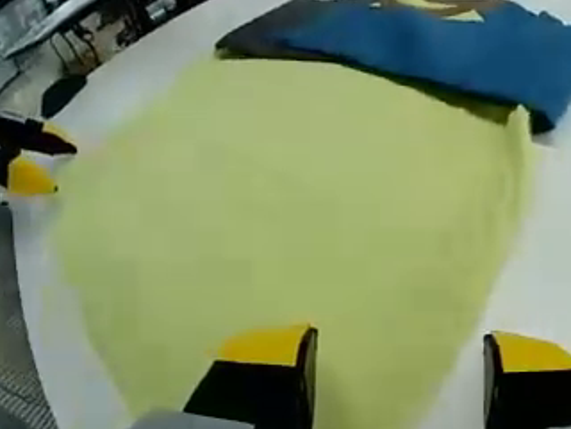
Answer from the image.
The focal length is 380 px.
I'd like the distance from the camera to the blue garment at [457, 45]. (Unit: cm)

about 24 cm

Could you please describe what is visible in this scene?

A pale yellow-green piece of fabric lies spread out on a white surface, with a folded blue cloth at its far edge. Black and yellow gripper fingers reach in at the bottom, and another black and yellow tool tip appears at the left. Part of the floor and some dark, unclear items can be seen in the upper left background.

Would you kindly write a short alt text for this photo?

Gripper fingers above cloth laid out on a white surface.

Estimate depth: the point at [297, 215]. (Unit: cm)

about 20 cm

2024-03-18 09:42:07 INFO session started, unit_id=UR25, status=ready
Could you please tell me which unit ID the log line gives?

UR25

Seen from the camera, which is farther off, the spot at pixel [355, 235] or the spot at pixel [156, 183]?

the spot at pixel [156, 183]

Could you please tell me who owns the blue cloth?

Sorry, the photo can't tell me that.

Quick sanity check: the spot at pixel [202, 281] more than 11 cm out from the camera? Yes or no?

yes

